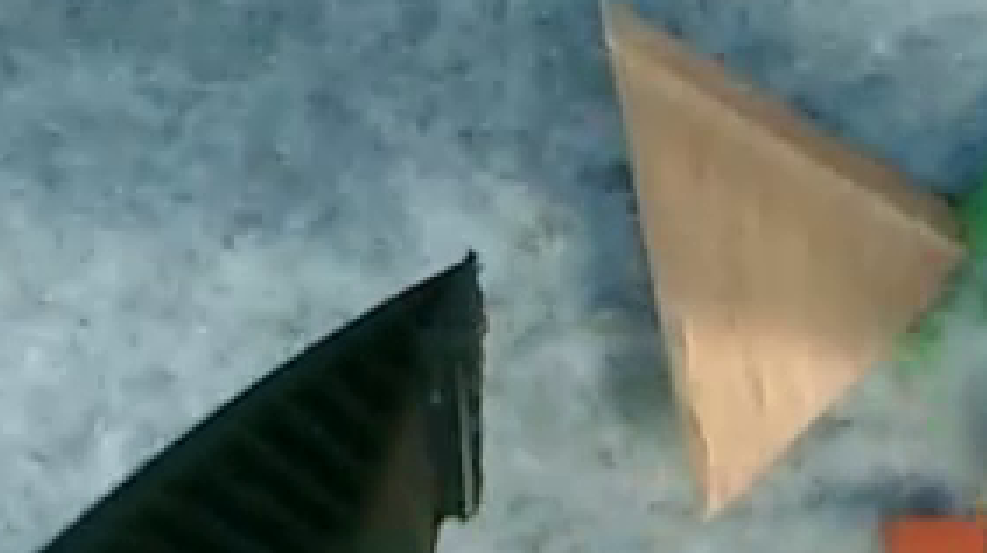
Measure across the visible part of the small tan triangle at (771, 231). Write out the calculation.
Physical span ≈ 2.2 cm
Opposite edges: (648, 259), (932, 196)
Span in the image = √((932 - 648)² + (259 - 196)²) = 291 px
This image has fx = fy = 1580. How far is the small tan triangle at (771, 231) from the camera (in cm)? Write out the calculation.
Depth = focal length · physical span / span in the image = 1580 · 2.2 / 291 = 11.9 cm
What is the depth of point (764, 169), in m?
0.114
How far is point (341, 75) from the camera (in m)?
0.120
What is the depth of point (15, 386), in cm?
13.8
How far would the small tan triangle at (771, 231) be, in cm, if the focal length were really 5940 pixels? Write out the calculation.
Depth = focal length · physical span / span in the image = 5940 · 2.2 / 291 = 44.9 cm
